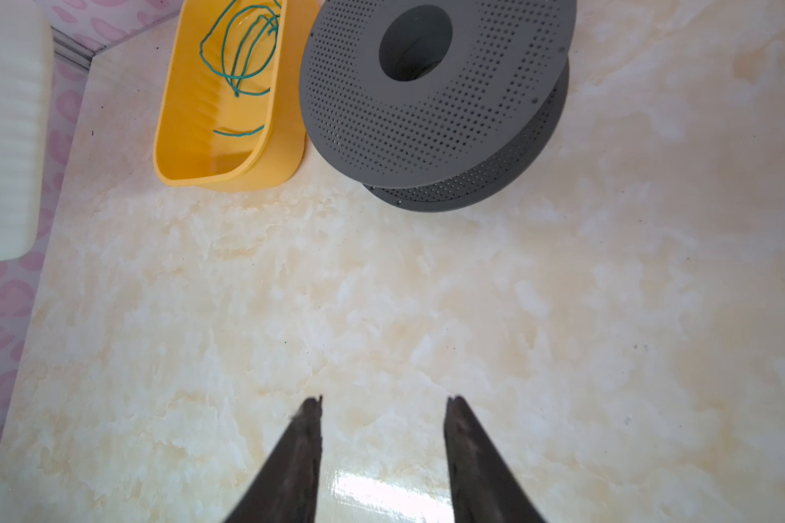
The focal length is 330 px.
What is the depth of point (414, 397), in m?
0.253
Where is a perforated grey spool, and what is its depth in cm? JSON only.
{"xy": [422, 106], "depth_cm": 22.2}
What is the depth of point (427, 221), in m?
0.276
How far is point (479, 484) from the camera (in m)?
0.064
